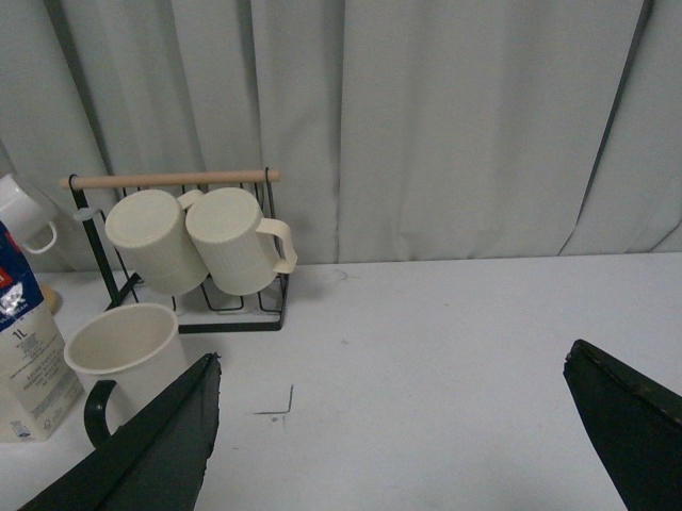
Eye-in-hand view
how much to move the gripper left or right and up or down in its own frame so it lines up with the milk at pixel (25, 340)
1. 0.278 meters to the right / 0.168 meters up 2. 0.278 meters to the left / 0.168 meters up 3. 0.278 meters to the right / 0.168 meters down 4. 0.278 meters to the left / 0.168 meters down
4
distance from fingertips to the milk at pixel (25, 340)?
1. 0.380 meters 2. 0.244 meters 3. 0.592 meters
1
